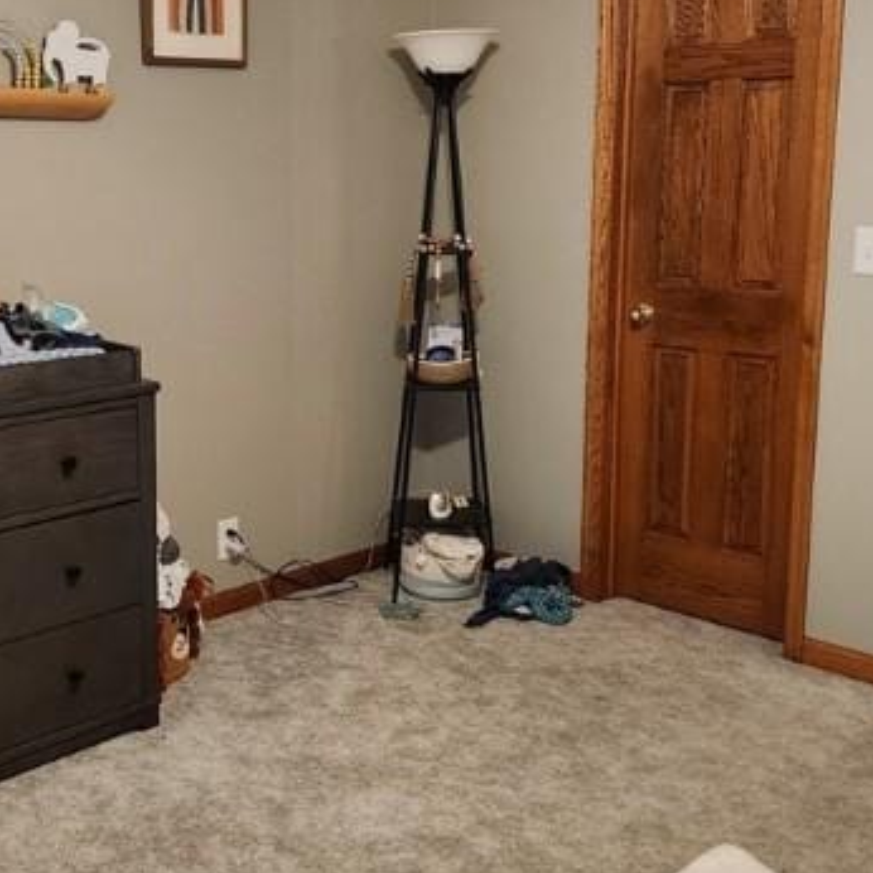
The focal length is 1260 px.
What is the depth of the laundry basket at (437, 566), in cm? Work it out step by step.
Edge pixels: (400, 568), (483, 568)
True span ~ 26.7 cm
Apparent span = 483 - 400 = 83 px
Depth = focal length * true span / apparent span = 1260 * 26.7 / 83 = 405.3 cm
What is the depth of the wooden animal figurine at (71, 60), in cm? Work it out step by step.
Edge pixels: (71, 21), (71, 90)
True span ~ 18.3 cm
Apparent span = 90 - 21 = 69 px
Depth = focal length * true span / apparent span = 1260 * 18.3 / 69 = 334.2 cm
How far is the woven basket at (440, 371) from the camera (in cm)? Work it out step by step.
Edge pixels: (415, 375), (472, 373)
True span ~ 18.5 cm
Apparent span = sqrt((472 - 415)**2 + (375 - 373)**2) = 57 px
Depth = focal length * true span / apparent span = 1260 * 18.5 / 57 = 408.9 cm
